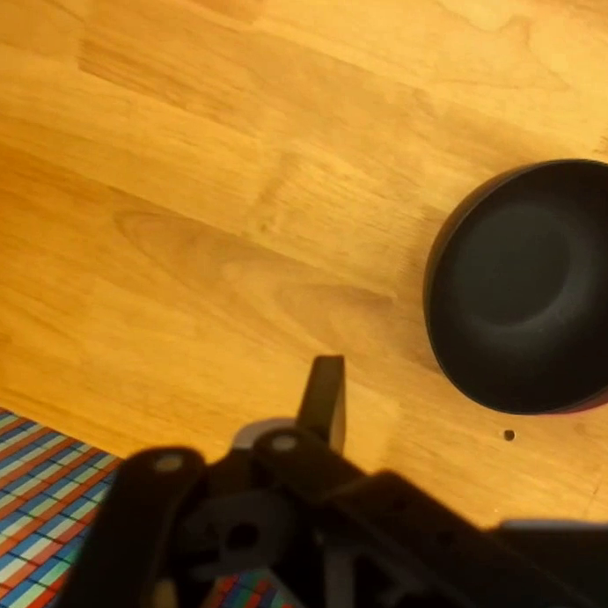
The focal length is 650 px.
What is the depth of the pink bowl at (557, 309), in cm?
44.4
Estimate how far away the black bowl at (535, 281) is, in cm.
44.0
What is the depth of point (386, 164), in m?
0.490
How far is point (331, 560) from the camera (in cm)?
9.6
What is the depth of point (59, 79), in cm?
51.0
